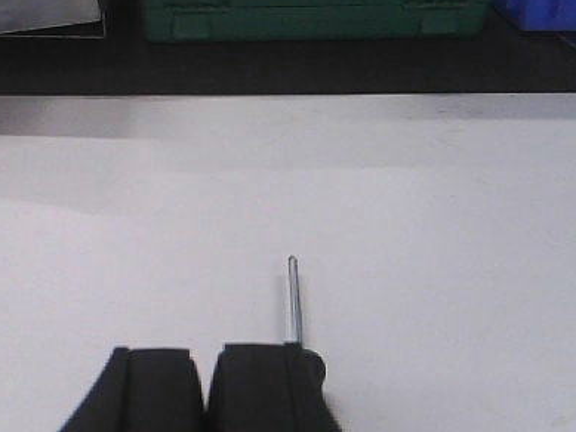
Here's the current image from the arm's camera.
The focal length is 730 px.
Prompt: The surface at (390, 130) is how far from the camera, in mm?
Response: 661 millimetres

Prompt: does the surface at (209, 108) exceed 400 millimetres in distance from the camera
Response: yes

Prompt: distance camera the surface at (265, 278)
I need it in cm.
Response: 46.4 centimetres

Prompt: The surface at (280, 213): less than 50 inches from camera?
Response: yes

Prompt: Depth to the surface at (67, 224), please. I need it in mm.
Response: 504 millimetres

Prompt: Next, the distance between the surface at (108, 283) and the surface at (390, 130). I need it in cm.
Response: 31.5 centimetres

